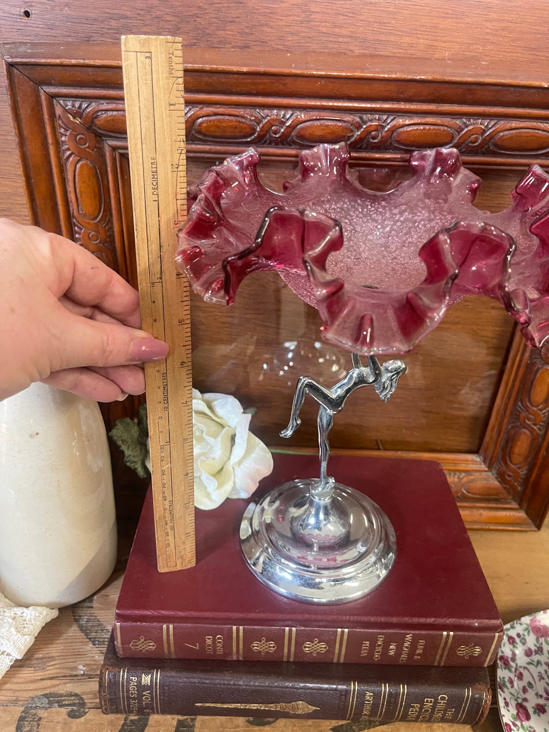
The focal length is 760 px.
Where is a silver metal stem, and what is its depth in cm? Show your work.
Position in the image: (323, 511)
Edge pixels: (304, 599), (354, 353)
Size in the image = √((354 − 304)² + (599 − 353)²) = 251 px
Actual size ≈ 16.2 cm
Distance from the camera = focal length × actual size / size in the image = 760 × 16.2 / 251 = 49.1 cm
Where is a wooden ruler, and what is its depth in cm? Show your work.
Position in the image: (162, 281)
Edge pixels: (151, 36), (176, 566)
Size in the image = √((176 − 151)² + (566 − 36)²) = 531 px
Actual size ≈ 28.8 cm
Distance from the camera = focal length × actual size / size in the image = 760 × 28.8 / 531 = 41.2 cm
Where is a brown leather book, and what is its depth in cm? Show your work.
Position in the image: (292, 690)
Edge pixels: (99, 683), (488, 695)
Size in the image = √((488 − 99)² + (695 − 683)²) = 389 px
Actual size ≈ 23.6 cm
Distance from the camera = focal length × actual size / size in the image = 760 × 23.6 / 389 = 46.1 cm
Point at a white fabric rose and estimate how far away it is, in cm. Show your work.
Position in the image: (224, 451)
Edge pixels: (217, 394), (231, 497)
Size in the image = √((231 − 217)² + (497 − 394)²) = 104 px
Actual size ≈ 7.3 cm
Distance from the camera = focal length × actual size / size in the image = 760 × 7.3 / 104 = 53.3 cm
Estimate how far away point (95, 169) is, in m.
0.481
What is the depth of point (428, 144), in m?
0.480
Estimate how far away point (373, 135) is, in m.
0.476
